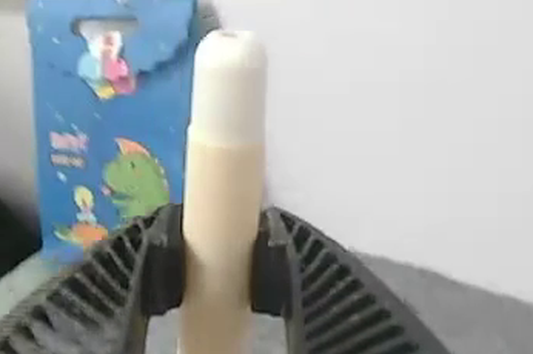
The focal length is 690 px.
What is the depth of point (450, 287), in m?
0.584
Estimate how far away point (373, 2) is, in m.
0.563
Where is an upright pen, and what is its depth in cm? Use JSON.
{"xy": [221, 185], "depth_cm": 12.2}
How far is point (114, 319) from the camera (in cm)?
10.0
